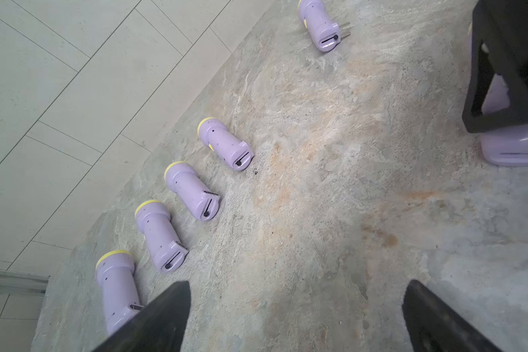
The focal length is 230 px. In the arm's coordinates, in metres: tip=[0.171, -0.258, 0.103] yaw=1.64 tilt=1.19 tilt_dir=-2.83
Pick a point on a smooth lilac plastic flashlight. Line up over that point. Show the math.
Smooth lilac plastic flashlight: at (168, 252)
Going straight down, the gripper lands at: (367, 311)
Offset right in the image ≈ -0.230 m
Offset up in the image ≈ 0.068 m
Image right, in the arm's axes = (cos(yaw), sin(yaw)) = (cos(1.64), sin(1.64)) = (-0.069, 0.998)
Image up, in the arm's axes = (-sin(yaw), cos(yaw)) = (-0.998, -0.069)
Move = offset right × image right + offset up × image up = -0.230 × (-0.069, 0.998) + 0.068 × (-0.998, -0.069) = (-0.052, -0.234) m
Goal = tip + move = (0.171, -0.258) + (-0.052, -0.234) = (0.119, -0.492) m
Length of the move = √((-0.052)² + (-0.234)²) = 0.240 m
Lined up before moving (within 0.02 m)? 0.240 ≥ 0.02, so no
